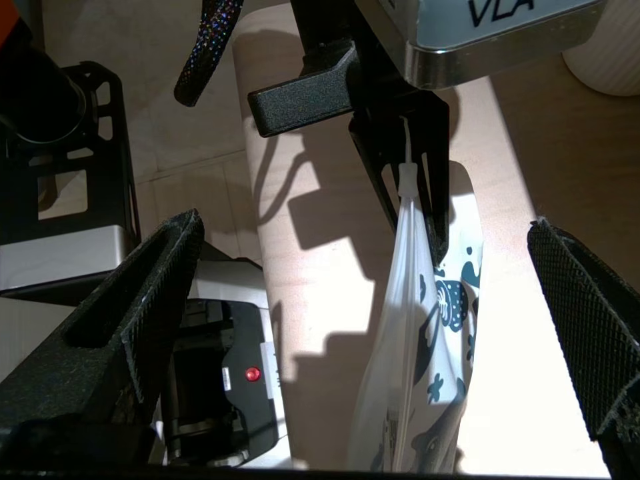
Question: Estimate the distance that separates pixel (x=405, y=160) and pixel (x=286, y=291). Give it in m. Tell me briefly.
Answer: Best guess: 0.17 m.

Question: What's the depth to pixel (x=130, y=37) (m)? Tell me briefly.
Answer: Its depth is about 1.39 m.

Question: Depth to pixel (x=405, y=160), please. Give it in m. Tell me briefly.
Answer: Approximately 0.17 m.

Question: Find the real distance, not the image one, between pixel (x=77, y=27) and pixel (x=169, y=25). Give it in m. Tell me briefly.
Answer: I'd say 0.33 m.

